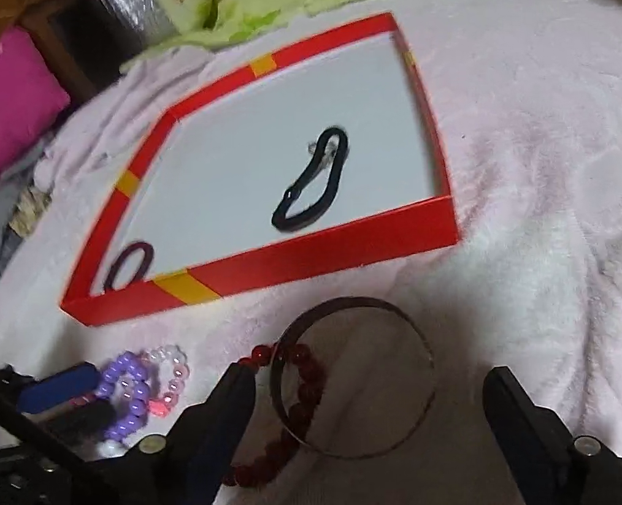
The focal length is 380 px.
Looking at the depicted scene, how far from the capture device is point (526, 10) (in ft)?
0.91

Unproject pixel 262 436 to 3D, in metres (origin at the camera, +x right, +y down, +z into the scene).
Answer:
(-0.022, 0.075, 0.141)

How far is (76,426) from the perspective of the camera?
15.0 cm

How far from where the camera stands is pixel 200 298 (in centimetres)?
19.7

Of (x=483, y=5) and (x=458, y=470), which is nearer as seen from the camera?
(x=458, y=470)

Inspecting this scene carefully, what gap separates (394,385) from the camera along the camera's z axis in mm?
129

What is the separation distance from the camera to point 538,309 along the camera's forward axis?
12.0 centimetres

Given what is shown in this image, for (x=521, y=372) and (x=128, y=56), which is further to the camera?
(x=128, y=56)

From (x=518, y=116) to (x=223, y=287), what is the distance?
19.3cm

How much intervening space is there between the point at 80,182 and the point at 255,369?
2.075ft

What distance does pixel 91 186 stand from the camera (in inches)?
19.97

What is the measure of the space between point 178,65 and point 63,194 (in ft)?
1.10

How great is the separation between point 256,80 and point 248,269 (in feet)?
0.87

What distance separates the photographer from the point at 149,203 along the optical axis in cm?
30.8

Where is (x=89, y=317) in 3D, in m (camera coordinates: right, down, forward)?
(-0.161, 0.044, 0.235)

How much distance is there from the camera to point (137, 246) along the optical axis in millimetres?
265

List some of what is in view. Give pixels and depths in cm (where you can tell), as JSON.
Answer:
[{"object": "shallow red box", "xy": [323, 246], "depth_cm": 15.9}, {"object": "magenta cushion", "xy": [13, 105]}, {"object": "purple bead bracelet", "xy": [129, 387]}, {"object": "dark maroon bangle", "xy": [129, 264]}, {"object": "thin brown bangle", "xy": [353, 378]}, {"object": "red bead bracelet", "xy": [297, 406]}]

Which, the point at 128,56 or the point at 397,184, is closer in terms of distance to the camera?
the point at 397,184
